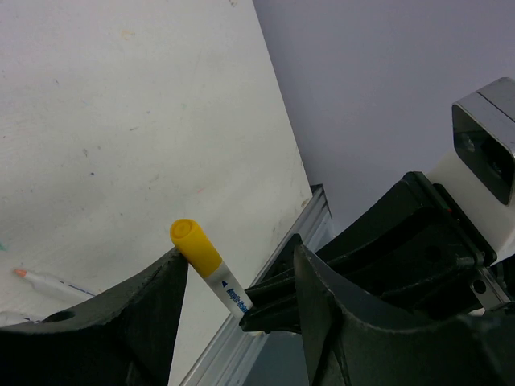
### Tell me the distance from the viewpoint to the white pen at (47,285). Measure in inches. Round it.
About 10 in from the camera.

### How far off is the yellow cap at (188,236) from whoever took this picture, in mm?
128 mm, roughly.

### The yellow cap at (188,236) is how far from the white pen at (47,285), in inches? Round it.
8 in

